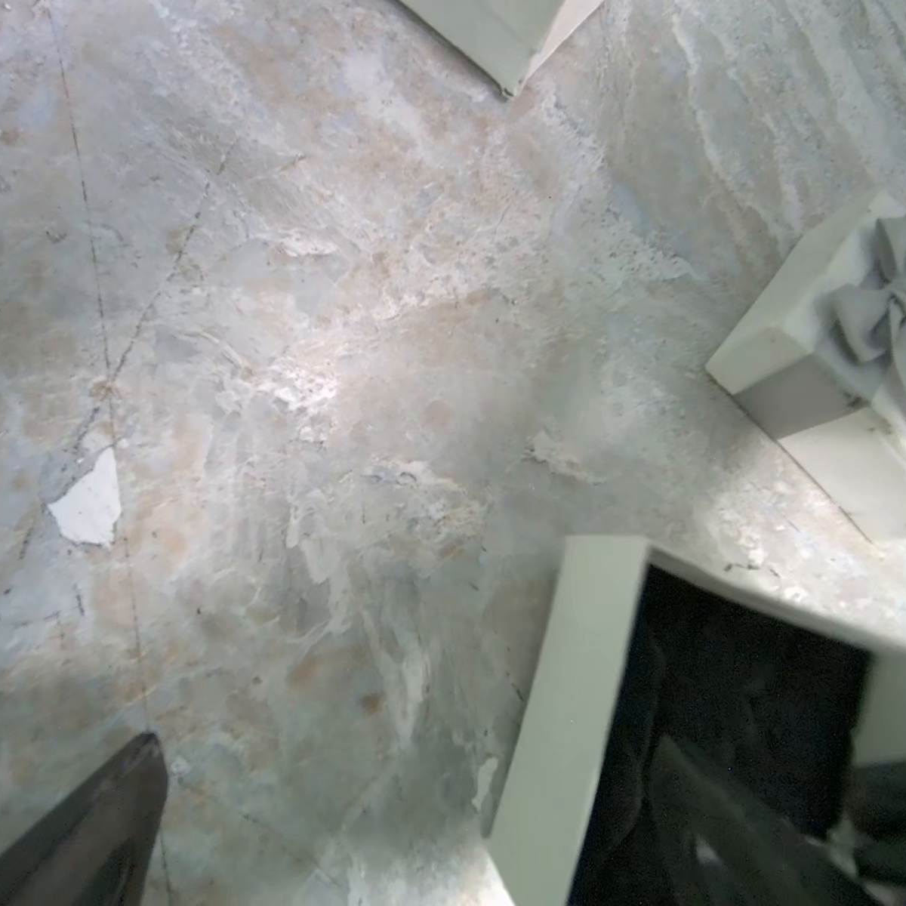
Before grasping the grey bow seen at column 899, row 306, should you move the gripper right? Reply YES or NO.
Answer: YES
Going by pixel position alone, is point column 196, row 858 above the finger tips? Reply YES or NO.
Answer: NO
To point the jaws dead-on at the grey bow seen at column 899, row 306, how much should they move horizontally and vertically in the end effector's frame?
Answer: right: 5.5 inches, up: 2.4 inches
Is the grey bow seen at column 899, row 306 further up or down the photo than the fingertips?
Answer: up
